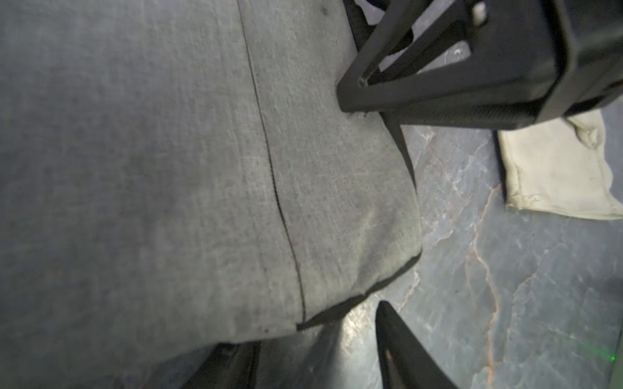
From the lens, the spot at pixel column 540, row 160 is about 0.18 m away.
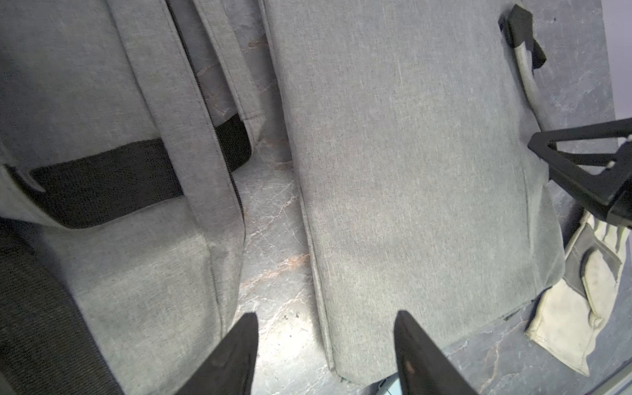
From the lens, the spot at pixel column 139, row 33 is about 0.13 m away.
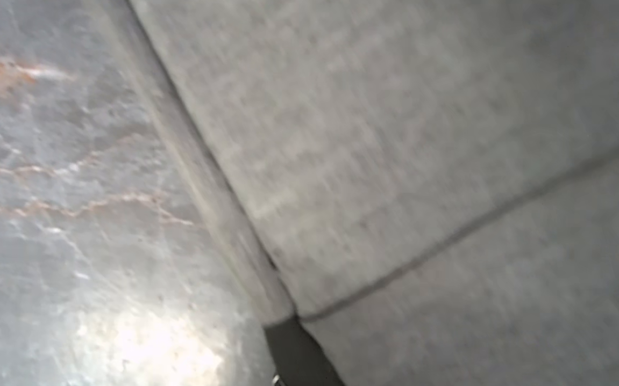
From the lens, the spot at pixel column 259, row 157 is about 0.09 m away.
